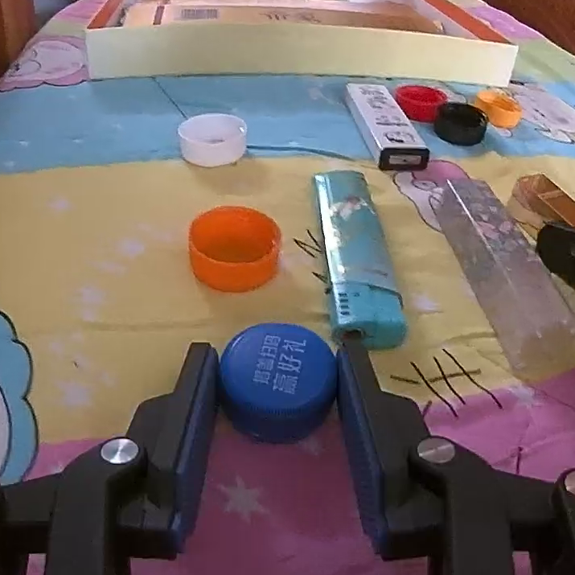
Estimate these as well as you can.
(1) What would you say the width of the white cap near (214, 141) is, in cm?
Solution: around 2.9 cm
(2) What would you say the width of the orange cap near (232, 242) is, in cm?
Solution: around 2.9 cm
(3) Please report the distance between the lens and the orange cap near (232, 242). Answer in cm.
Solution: around 16.5 cm
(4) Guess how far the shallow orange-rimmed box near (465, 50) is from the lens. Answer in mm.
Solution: around 308 mm
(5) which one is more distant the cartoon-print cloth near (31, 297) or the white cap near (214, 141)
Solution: the white cap
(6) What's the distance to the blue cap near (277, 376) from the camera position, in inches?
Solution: around 4.3 in
